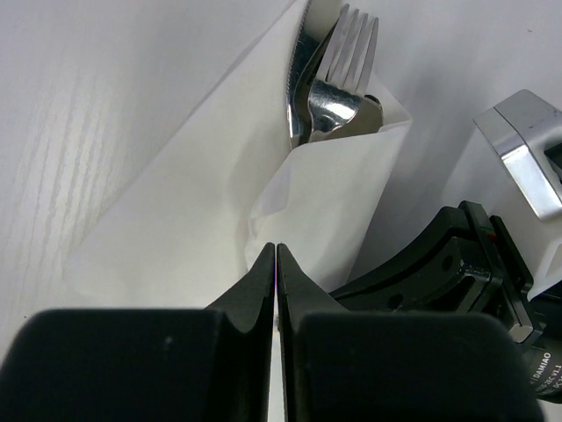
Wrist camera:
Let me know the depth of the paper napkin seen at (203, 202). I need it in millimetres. 197 millimetres
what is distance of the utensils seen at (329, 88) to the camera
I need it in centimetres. 17.0 centimetres
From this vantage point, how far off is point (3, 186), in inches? 6.9 inches
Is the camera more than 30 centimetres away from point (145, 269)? No
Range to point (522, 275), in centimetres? 13.6 centimetres
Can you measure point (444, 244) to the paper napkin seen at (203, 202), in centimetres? 12.9 centimetres
